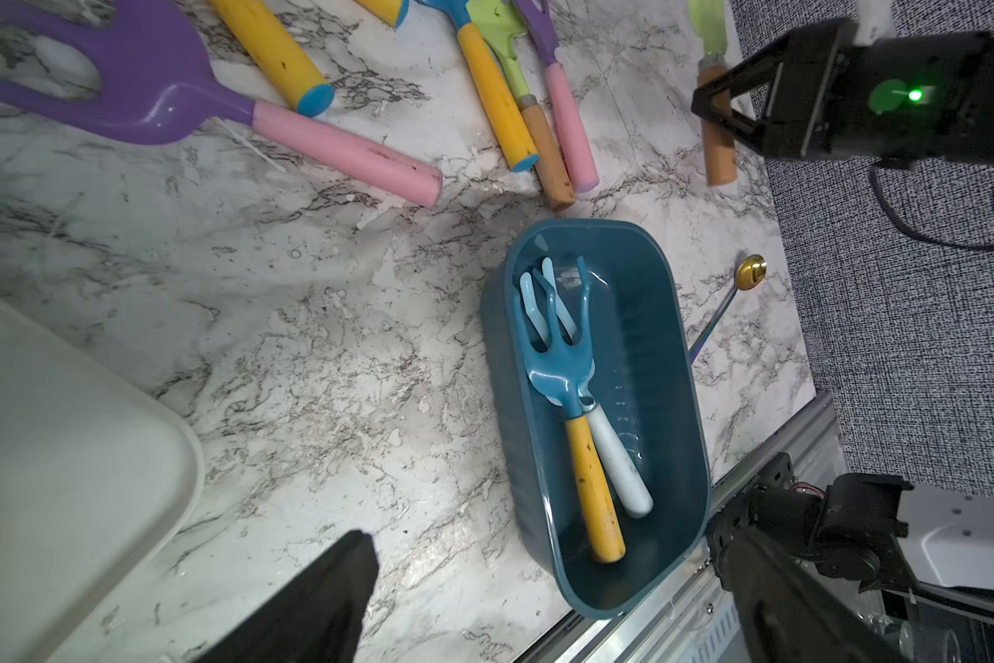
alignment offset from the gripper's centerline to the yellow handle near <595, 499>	right 3.6 cm; down 13.2 cm
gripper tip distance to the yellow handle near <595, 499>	18.7 cm
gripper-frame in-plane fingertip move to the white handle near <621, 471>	right 6.2 cm; down 14.2 cm
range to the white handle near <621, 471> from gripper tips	22.3 cm
